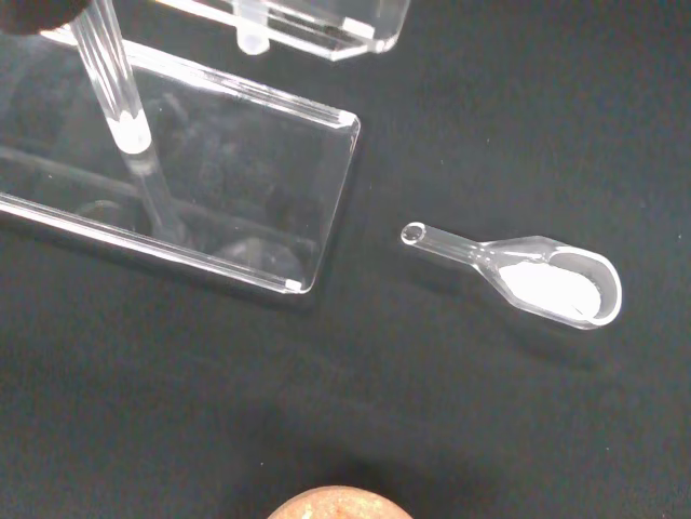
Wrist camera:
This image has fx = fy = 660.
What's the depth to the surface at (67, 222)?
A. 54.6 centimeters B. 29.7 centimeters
B.
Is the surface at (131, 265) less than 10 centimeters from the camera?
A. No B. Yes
A.
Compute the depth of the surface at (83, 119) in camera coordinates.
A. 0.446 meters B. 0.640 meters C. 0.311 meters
C.
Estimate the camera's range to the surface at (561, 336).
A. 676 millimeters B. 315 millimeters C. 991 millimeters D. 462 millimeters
B.
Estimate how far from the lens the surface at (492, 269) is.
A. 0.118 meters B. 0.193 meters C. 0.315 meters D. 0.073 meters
C.
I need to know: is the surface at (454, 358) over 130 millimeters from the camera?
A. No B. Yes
B.
